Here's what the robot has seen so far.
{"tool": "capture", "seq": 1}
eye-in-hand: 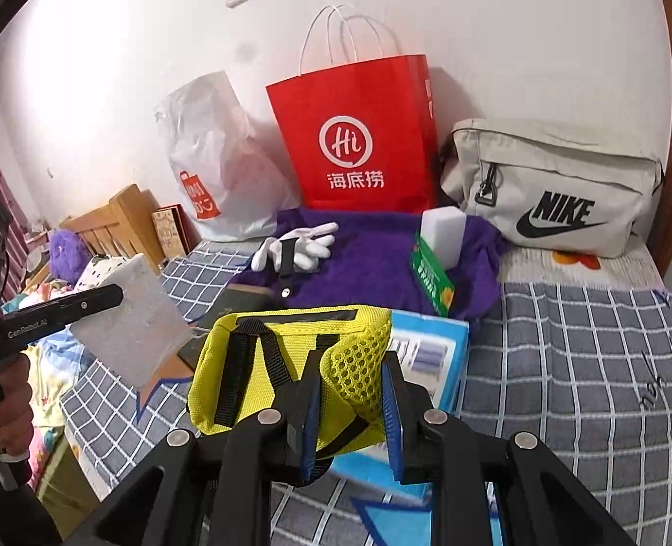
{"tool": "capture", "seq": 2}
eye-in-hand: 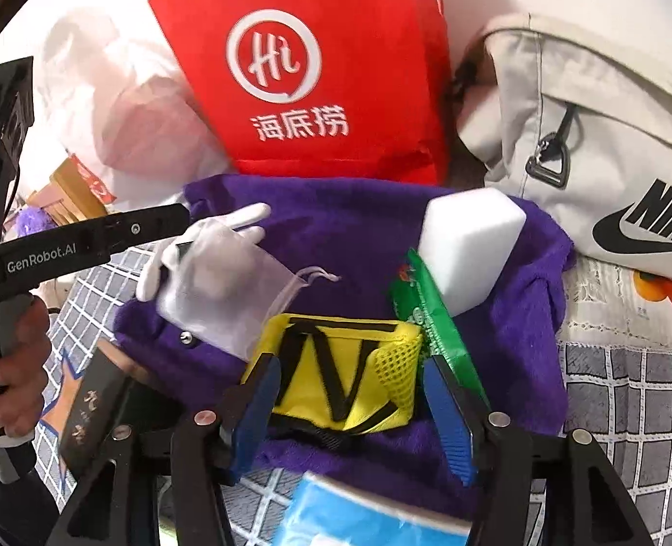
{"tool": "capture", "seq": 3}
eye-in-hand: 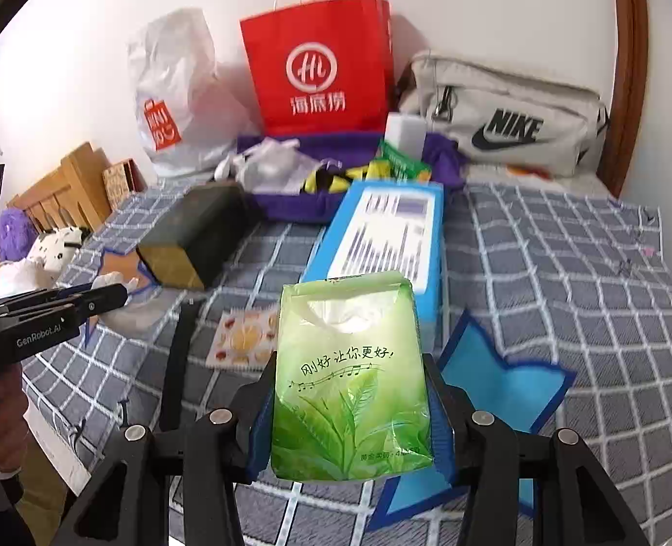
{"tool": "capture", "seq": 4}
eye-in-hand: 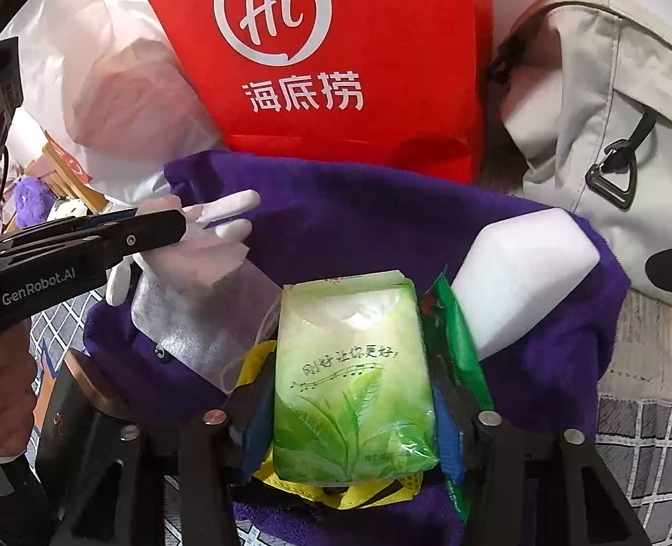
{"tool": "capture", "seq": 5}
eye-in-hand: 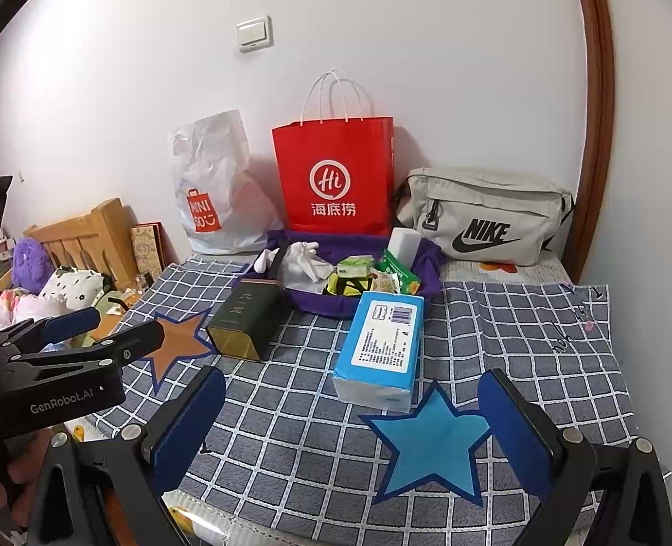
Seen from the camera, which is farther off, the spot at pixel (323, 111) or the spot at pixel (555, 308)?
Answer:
The spot at pixel (323, 111)
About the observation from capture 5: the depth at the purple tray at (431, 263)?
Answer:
52.0 cm
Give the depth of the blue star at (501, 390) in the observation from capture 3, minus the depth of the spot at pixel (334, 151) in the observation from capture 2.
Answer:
-7.6 cm
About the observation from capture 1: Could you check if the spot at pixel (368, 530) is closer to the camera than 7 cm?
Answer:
No
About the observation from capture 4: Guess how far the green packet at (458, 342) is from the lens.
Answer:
11.1 cm
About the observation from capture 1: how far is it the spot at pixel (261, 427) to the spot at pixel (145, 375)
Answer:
20.4 cm
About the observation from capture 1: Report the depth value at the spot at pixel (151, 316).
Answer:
21.6 cm
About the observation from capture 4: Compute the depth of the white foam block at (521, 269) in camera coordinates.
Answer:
8.0 cm
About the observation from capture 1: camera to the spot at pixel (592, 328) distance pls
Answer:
24.9 cm
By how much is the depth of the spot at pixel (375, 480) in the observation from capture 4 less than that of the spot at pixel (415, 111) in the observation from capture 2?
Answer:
11.1 cm
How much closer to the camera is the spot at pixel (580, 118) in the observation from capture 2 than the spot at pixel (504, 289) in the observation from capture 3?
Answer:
10.3 cm
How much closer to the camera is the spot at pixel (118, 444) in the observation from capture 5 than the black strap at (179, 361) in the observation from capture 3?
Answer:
16.8 cm
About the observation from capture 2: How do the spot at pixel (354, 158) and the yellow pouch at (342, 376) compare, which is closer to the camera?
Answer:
The yellow pouch at (342, 376)
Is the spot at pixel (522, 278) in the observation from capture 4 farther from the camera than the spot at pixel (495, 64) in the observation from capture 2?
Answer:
No
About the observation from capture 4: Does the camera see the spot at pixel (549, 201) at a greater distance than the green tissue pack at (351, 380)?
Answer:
Yes
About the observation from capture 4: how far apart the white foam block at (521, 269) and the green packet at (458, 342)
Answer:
4.4 cm
